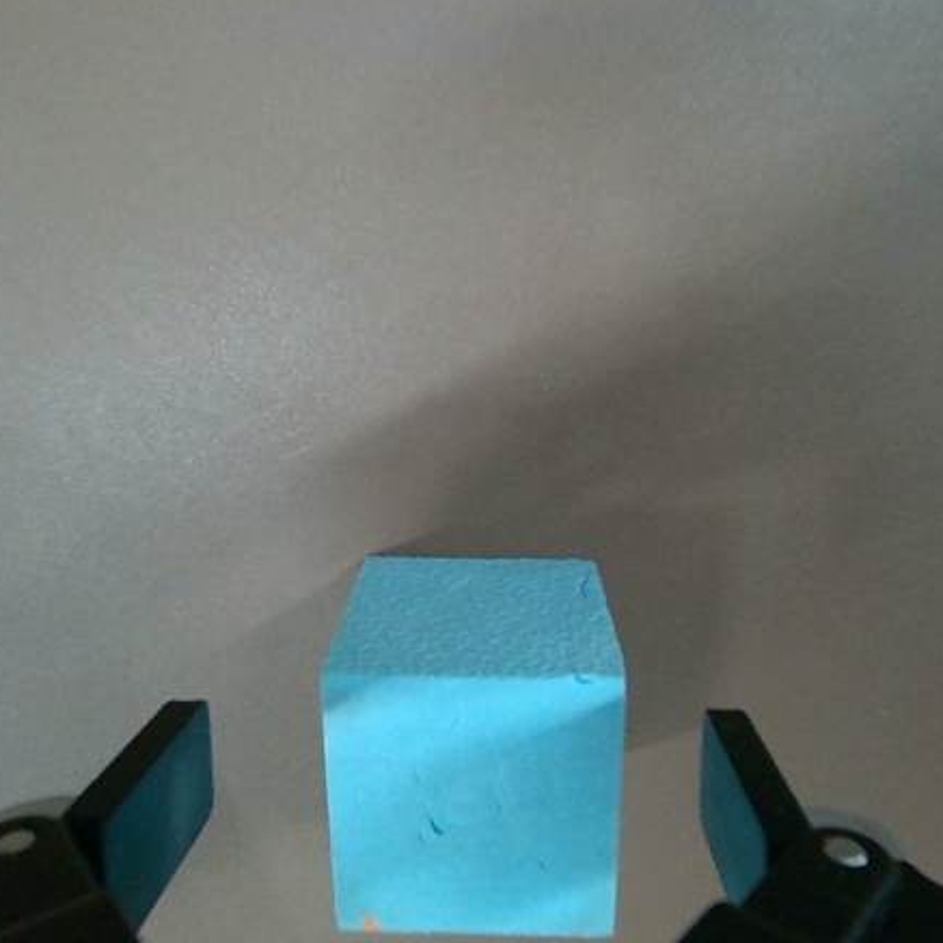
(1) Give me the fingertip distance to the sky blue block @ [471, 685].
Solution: 1.6 centimeters
